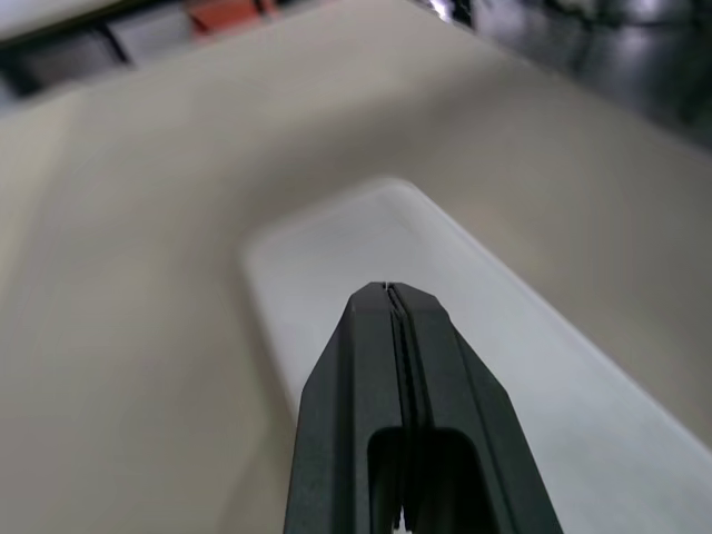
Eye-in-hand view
Which is at less depth: pixel 334,392 or pixel 411,181?
Pixel 334,392.
From where the camera stands, is pixel 60,31 or pixel 491,399 closer?
Pixel 491,399.
Estimate the camera's range to pixel 432,362.
About 6.6 cm.
Check whether the distance from the camera to pixel 381,328 exceeds 10 cm. Return a boolean.
False
Length of the straight line joining pixel 510,447 and pixel 381,328?
About 2.6 cm.
How far off is pixel 334,392 from pixel 432,362?
About 1.5 cm.
